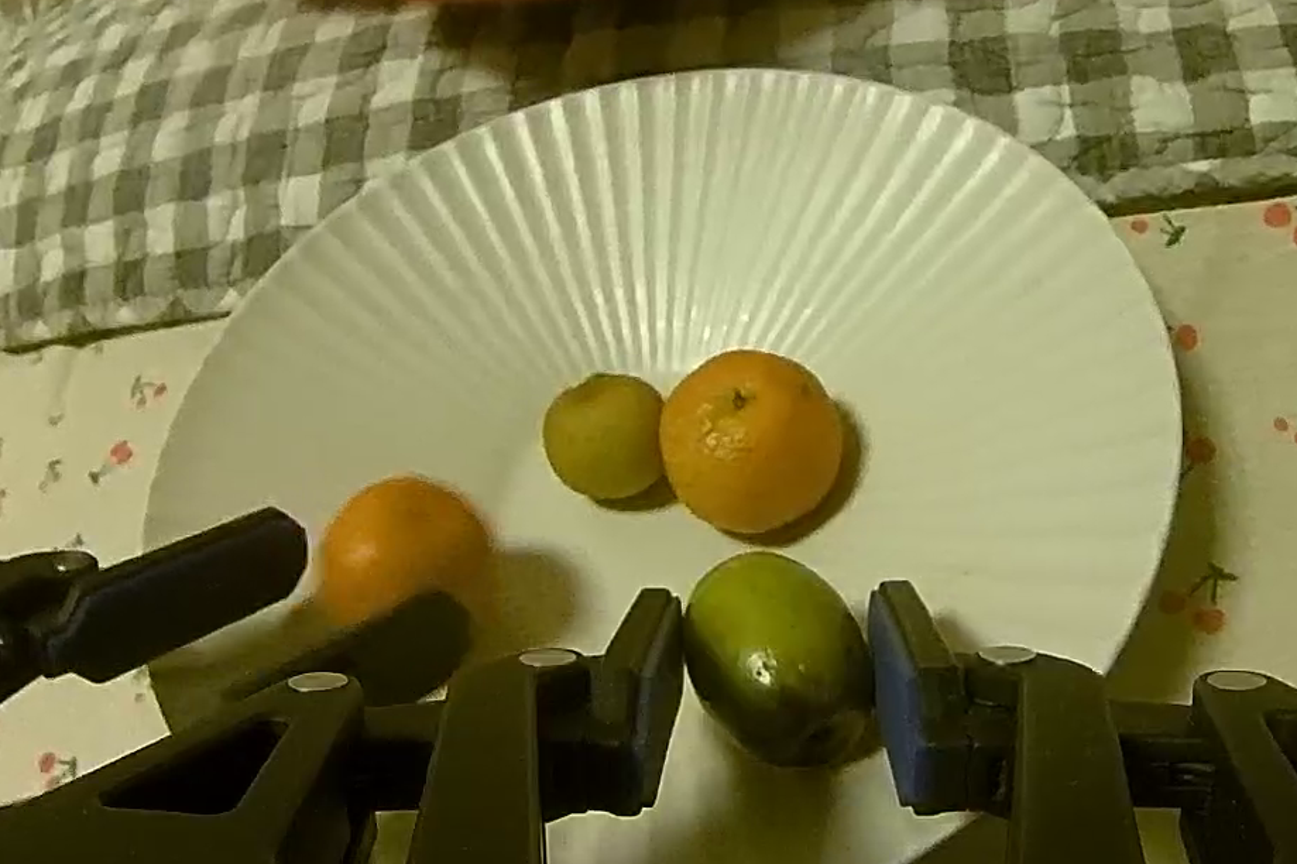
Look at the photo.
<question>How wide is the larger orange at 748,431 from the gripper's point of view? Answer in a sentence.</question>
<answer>The real-world width of the larger orange at 748,431 is close to 3 centimetres.</answer>
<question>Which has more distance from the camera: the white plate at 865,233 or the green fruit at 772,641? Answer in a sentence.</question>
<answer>Between the green fruit at 772,641 and the white plate at 865,233, the one lying at greater depth is the white plate.</answer>
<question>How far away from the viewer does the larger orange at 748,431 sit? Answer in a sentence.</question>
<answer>From where the picture was taken, the larger orange at 748,431 is about 20 centimetres away.</answer>
